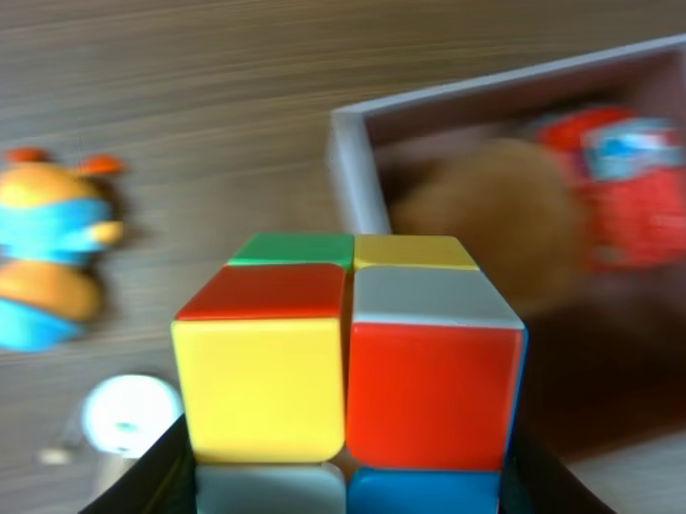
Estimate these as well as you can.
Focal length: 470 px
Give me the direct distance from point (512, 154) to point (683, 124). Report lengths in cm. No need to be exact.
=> about 10 cm
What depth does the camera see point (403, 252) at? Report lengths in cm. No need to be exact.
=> about 9 cm
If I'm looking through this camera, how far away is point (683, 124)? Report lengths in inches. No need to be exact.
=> about 9 in
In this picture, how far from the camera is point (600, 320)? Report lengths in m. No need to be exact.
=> about 0.31 m
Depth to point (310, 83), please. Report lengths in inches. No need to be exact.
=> about 12 in
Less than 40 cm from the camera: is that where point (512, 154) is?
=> yes
